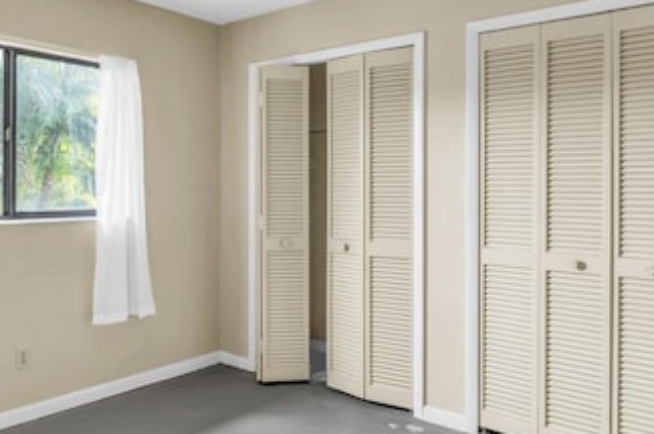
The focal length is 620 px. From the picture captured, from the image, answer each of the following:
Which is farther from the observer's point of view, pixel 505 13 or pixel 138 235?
pixel 138 235

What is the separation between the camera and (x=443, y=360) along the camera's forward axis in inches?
141

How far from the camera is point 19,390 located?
134 inches

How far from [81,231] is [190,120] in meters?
1.16

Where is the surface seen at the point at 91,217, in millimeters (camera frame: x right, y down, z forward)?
(-1455, -3, 3752)

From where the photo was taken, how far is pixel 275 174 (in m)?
4.26

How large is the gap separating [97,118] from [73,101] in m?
0.17

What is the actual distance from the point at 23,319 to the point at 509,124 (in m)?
2.85

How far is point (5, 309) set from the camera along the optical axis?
10.9ft

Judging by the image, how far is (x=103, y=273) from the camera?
3727mm

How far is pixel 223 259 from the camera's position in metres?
4.66

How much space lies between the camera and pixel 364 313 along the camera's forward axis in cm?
391

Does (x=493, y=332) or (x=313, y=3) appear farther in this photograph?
(x=313, y=3)

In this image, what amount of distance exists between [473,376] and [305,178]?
1.68 m

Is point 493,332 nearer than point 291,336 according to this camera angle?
Yes

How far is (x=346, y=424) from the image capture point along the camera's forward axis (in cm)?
354

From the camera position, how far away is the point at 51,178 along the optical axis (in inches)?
141

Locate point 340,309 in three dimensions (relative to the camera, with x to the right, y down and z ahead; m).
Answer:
(0.07, 0.60, 4.08)

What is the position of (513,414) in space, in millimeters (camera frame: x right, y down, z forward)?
(957, 1022, 3363)

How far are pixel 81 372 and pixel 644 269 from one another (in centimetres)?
310

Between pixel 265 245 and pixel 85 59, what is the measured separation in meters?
1.67
